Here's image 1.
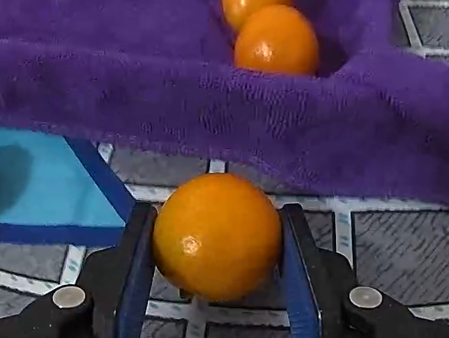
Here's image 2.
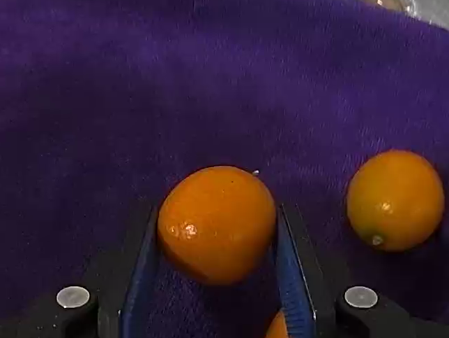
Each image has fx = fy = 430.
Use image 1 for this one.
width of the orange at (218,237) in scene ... 3.3 centimeters
